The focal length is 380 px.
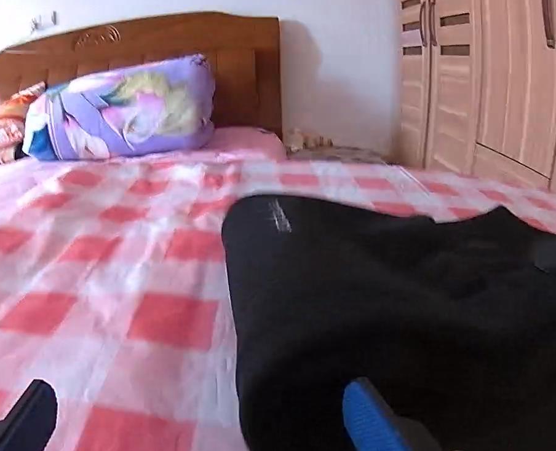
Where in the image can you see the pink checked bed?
(93, 271)

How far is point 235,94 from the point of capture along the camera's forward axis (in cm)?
166.6

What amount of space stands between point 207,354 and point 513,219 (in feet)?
1.183

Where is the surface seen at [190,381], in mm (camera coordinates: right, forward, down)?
(-47, 195, 86)

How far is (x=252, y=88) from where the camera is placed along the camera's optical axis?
5.463ft

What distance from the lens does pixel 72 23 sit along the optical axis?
1.586m

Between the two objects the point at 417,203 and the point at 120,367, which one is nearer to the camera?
the point at 120,367

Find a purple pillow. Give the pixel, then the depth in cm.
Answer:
[123,111], 113.6 cm

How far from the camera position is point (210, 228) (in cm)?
38.4

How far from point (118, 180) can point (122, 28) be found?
56.88 inches

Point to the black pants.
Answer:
(419, 320)

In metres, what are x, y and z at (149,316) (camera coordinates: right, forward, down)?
(-0.088, 0.246, 0.062)

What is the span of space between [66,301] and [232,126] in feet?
5.038

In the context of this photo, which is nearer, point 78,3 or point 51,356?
point 51,356

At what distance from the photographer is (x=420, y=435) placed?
79 millimetres

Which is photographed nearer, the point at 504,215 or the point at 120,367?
the point at 120,367

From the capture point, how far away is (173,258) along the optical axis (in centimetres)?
32.5

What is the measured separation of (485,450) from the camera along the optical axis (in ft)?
0.488

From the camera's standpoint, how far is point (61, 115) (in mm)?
1117

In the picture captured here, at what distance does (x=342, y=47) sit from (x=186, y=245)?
68.52 inches
